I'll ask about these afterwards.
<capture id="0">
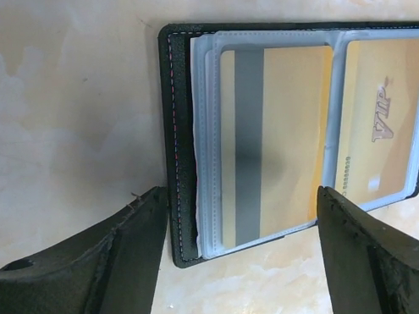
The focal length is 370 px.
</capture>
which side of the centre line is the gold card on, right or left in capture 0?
Right
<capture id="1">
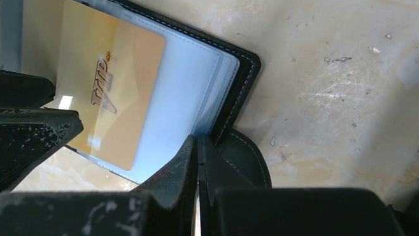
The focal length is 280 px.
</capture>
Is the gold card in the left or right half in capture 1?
Left
